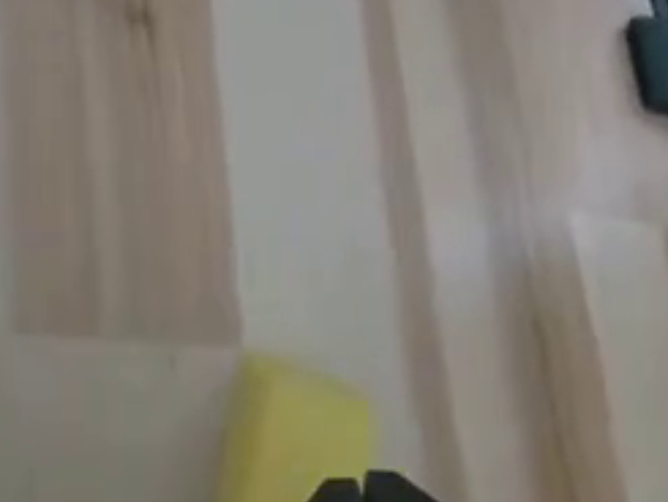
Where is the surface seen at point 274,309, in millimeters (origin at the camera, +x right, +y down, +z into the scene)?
(-10, 10, 151)

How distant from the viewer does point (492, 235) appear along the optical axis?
0.189m

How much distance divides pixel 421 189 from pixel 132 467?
8.6 centimetres

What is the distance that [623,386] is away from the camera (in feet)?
0.642

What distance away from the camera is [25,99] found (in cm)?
14.0

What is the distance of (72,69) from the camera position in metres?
0.147

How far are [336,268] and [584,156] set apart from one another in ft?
0.281

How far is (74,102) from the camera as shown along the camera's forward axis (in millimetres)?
145

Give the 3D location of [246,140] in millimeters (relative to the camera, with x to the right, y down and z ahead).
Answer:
(-16, -19, 162)

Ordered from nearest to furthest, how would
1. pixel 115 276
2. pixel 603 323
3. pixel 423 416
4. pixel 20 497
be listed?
pixel 20 497 → pixel 115 276 → pixel 423 416 → pixel 603 323

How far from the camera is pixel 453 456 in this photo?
0.161m

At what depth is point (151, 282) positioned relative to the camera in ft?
0.458

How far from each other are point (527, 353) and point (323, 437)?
6.2 cm

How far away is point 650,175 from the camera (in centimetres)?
23.2

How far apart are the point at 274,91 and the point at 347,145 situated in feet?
0.058

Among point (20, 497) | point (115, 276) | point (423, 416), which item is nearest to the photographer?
point (20, 497)

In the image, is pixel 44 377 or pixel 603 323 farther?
pixel 603 323

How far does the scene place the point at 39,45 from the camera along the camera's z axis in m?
0.145

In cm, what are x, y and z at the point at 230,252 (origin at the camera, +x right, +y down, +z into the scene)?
(-1.8, 0.0, 15.1)

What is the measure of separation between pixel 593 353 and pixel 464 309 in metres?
0.036

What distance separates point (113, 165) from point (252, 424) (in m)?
0.048

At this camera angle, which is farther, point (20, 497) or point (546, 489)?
point (546, 489)

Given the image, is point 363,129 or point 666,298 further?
point 666,298
